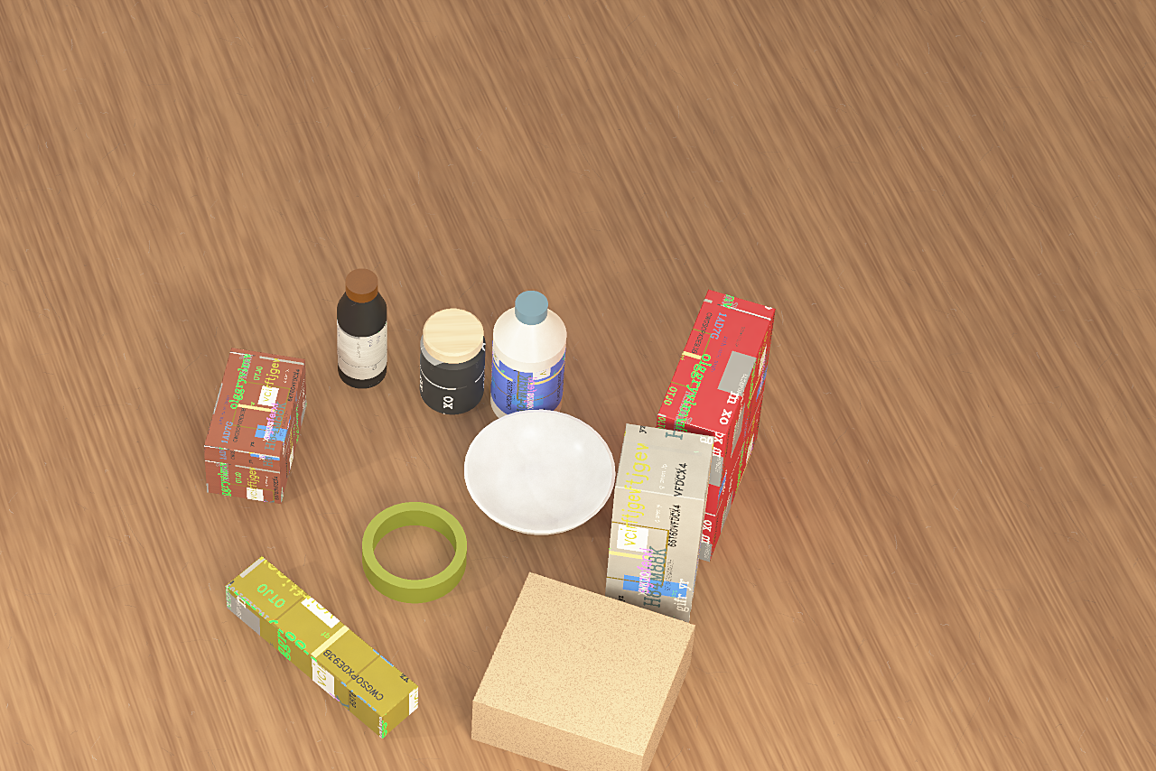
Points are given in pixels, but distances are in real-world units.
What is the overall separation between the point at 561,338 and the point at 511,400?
0.084m

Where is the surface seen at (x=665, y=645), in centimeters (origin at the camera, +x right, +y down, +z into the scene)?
(7.6, 22.8, 314.7)

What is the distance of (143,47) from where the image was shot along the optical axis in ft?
11.890

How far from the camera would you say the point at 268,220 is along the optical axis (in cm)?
349.7

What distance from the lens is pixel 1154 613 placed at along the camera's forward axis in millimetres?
3269

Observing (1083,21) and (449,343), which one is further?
(1083,21)

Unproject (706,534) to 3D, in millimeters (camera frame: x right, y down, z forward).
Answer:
(116, 135, 3248)

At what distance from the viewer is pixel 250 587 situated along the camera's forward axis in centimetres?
319.8

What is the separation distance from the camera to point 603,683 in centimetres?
312.1

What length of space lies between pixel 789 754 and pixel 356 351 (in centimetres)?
55.7

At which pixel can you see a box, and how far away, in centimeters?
(658,519), 311.0 centimeters

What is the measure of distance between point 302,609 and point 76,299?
1.443ft

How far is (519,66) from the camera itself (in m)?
3.631

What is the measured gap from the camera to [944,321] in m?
3.460

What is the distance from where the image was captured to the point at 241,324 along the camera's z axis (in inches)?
134.65

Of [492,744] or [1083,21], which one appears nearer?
[492,744]

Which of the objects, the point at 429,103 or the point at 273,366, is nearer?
the point at 273,366

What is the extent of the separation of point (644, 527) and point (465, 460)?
9.47 inches

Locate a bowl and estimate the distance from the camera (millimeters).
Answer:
(539, 471), 3328 millimeters
